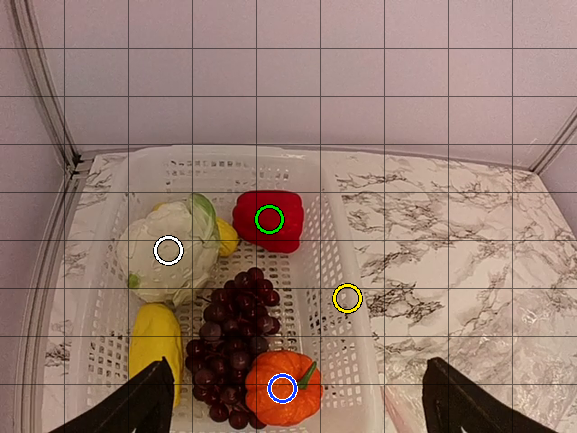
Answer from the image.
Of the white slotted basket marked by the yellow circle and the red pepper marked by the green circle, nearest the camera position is the white slotted basket.
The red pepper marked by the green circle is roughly 8.9 cm across.
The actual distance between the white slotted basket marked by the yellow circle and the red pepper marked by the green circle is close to 13.7 cm.
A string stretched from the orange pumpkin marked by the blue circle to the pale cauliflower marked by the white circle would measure 16.8 cm.
